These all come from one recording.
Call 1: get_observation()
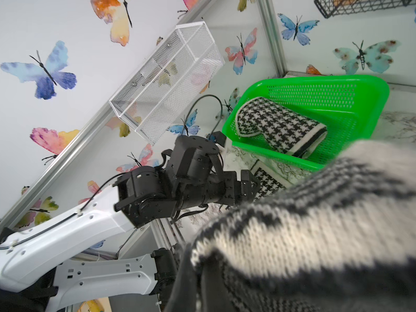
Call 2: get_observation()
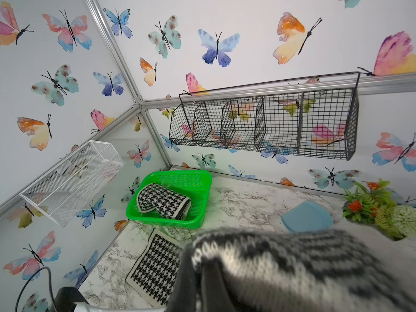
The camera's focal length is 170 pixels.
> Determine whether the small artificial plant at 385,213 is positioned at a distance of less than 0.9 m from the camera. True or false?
true
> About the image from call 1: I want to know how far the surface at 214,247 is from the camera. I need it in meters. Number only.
0.082
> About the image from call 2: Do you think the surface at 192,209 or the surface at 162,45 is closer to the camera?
surface at 162,45
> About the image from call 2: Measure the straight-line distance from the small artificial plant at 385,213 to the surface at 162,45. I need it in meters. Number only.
0.811
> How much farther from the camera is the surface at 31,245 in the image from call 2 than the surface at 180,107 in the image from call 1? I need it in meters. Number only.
0.143
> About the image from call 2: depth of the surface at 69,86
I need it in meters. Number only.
0.619
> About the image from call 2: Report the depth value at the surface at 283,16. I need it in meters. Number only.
0.465
